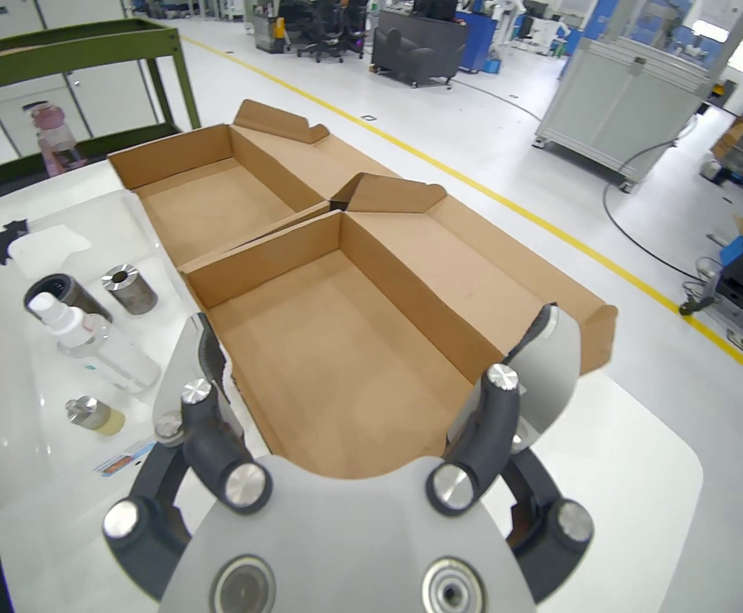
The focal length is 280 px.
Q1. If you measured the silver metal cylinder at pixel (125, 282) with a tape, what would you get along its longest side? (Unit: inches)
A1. 2.4

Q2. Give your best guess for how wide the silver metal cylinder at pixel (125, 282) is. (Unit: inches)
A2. 1.5

